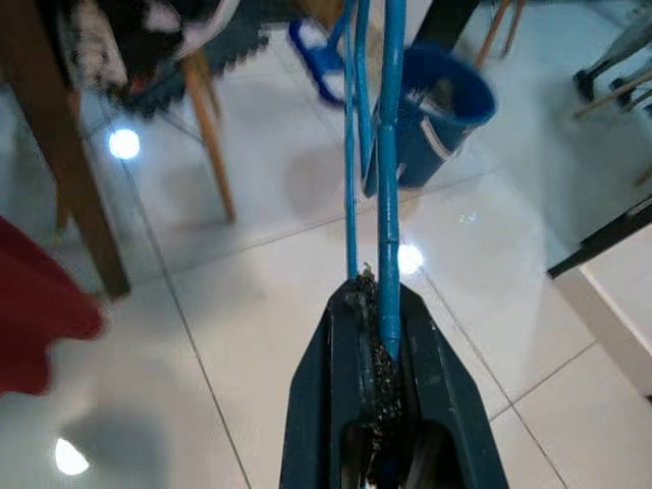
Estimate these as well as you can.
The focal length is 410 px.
Work out whether point column 217, row 291 or point column 592, row 341 is the more distant one.
point column 592, row 341
What's the distance to point column 521, row 408 from the camera position? In m, please.
0.953
how far is it point column 498, row 354 to point column 521, row 408
In m, please.
0.129
Camera distance of point column 563, row 352? In m, please.
1.064
Report the depth value at point column 447, row 123. In m, please.
0.969
distance camera point column 430, row 291
In m, please.
1.068
Looking at this photo, what's the depth of point column 498, row 354? In m, please.
1.018
If you measured straight from point column 430, row 291 to point column 592, row 341 with a ruler, what would you get? In m, please.
0.476
